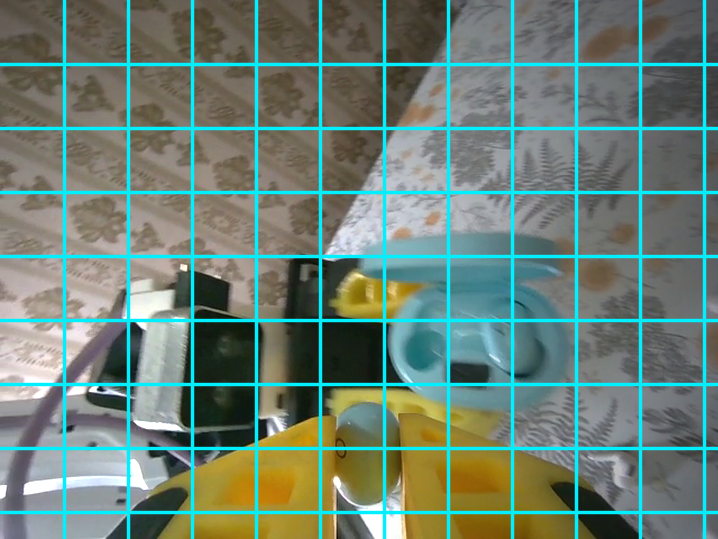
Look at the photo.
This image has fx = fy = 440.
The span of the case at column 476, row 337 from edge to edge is 56 mm.
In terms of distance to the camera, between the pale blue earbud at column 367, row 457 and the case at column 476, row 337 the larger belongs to the case.
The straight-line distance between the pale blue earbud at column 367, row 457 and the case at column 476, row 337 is 67 mm.
